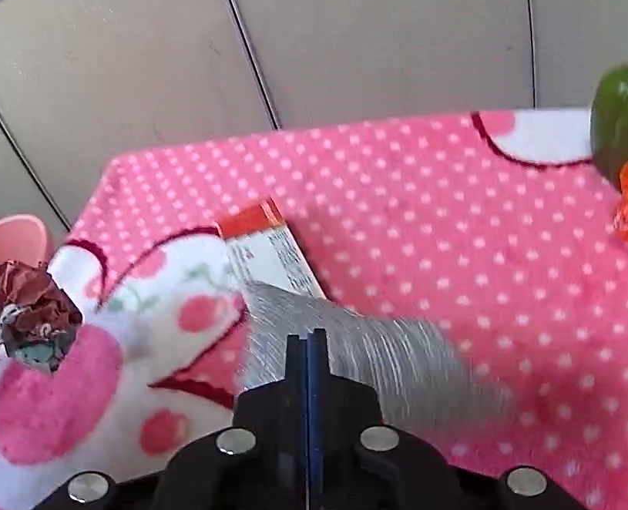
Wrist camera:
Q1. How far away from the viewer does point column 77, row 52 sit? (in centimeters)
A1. Roughly 53.0 centimeters from the viewpoint.

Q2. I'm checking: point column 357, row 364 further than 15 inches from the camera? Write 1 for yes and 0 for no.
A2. 0

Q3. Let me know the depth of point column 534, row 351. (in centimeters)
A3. Point column 534, row 351 sits about 21.1 centimeters away.

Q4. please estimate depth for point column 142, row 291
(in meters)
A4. That's 0.310 meters.

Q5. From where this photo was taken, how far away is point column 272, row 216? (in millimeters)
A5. Looks like 291 millimeters.

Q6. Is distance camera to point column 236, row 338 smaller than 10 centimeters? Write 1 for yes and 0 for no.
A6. 0

